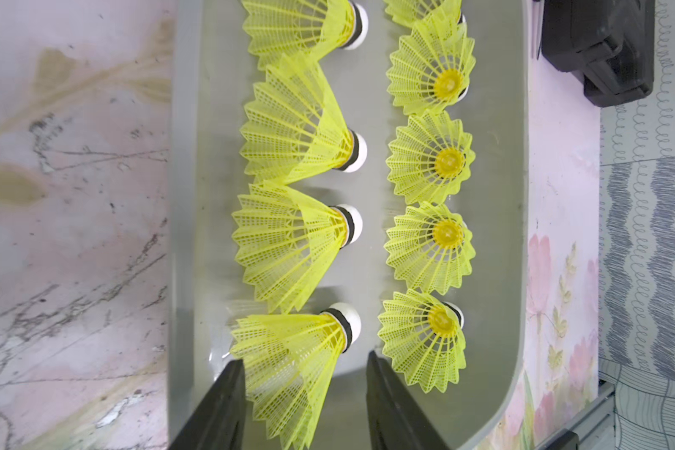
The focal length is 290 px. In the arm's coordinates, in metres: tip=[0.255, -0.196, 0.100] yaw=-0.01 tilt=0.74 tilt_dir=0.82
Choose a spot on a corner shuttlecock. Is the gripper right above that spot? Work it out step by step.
Corner shuttlecock: pixel (284, 343)
Going straight down, the gripper lands at: (240, 322)
Offset right in the picture ≈ 0.016 m
Offset up in the picture ≈ -0.007 m
Picture right, in the arm's axes = (cos(yaw), sin(yaw)) = (cos(-0.01), sin(-0.01)) = (1.000, -0.010)
Picture up, in the arm's axes = (-sin(yaw), cos(yaw)) = (0.010, 1.000)
Move = offset right · picture right + offset up · picture up = 0.016 · (1.000, -0.010) + (-0.007) · (0.010, 1.000) = (0.016, -0.007) m
Goal = tip + move = (0.255, -0.196) + (0.016, -0.007) = (0.271, -0.203) m
Distance to move = √(0.016² + (-0.007)²) = 0.017 m
Lined up (within 0.02 m)? 0.017 < 0.02, so yes
